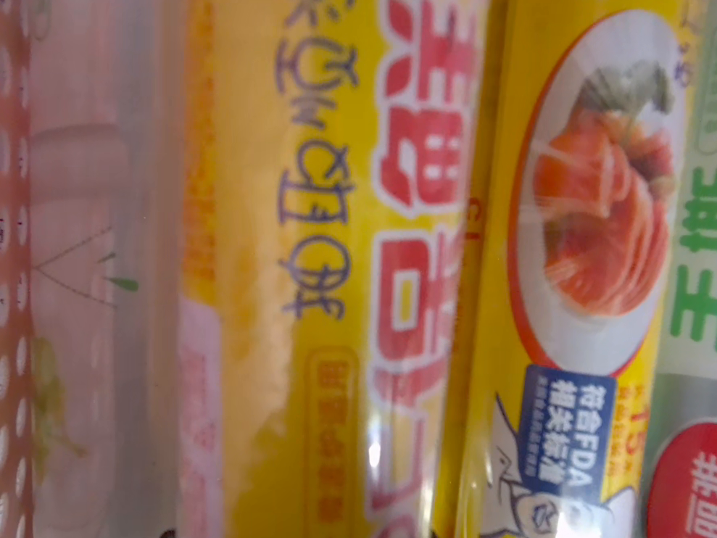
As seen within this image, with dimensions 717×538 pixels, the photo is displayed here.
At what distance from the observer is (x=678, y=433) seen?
14.3 centimetres

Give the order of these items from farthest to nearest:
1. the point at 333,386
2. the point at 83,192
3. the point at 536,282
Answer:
the point at 536,282 > the point at 83,192 > the point at 333,386

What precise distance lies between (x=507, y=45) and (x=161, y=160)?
0.085 m

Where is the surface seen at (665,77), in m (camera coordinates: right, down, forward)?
(0.060, -0.035, 0.104)

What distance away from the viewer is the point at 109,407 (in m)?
0.094

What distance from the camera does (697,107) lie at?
0.131 m

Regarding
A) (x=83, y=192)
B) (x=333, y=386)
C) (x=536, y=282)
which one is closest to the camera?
(x=333, y=386)

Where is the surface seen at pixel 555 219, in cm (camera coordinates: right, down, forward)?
(4.1, -1.0, 11.0)

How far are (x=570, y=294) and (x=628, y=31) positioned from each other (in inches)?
1.97

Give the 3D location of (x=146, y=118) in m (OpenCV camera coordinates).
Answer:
(-0.042, -0.027, 0.091)

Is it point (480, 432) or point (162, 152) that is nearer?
point (162, 152)

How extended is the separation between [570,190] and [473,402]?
53mm

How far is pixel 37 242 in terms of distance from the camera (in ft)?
0.294

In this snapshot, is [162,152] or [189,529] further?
[162,152]

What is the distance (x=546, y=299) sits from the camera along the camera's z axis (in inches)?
4.43

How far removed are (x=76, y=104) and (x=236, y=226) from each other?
59mm

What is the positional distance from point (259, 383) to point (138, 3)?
0.075m

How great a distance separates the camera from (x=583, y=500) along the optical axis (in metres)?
0.115

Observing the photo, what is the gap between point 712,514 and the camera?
141 mm

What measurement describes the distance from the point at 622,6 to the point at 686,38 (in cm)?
1.4

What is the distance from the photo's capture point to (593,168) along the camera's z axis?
10.6cm

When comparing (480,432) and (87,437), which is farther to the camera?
(480,432)

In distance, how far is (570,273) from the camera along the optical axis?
110 millimetres
